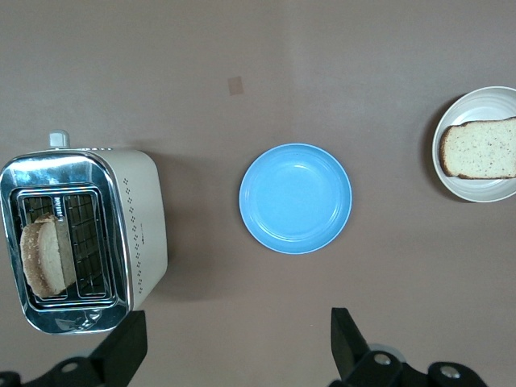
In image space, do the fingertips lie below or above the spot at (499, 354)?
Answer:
above
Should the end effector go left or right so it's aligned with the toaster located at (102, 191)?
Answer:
left
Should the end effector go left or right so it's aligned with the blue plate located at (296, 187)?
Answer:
right
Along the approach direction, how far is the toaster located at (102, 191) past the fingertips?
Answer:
0.234 m
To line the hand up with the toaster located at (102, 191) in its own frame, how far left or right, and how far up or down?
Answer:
left: 0.190 m / up: 0.049 m
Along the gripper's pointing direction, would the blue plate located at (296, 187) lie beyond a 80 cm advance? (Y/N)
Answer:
N
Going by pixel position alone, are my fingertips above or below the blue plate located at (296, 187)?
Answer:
below
